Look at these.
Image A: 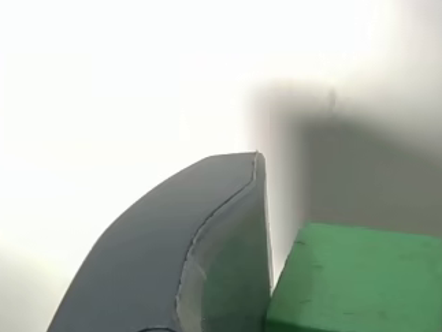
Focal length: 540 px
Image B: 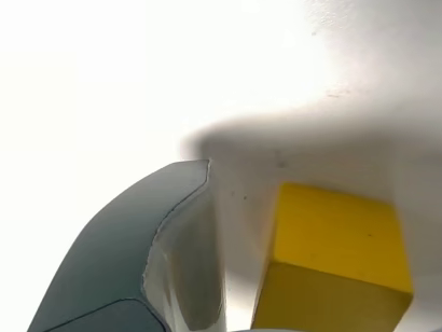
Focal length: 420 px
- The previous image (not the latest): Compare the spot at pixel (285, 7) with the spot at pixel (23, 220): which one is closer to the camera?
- The spot at pixel (285, 7)
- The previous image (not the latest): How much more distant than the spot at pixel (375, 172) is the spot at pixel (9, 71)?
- Approximately 3 centimetres
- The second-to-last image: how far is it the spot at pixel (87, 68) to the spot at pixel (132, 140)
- Approximately 3 centimetres
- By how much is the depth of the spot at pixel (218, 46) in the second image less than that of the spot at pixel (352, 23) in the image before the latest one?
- 3 centimetres
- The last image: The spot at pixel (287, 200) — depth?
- Approximately 14 centimetres
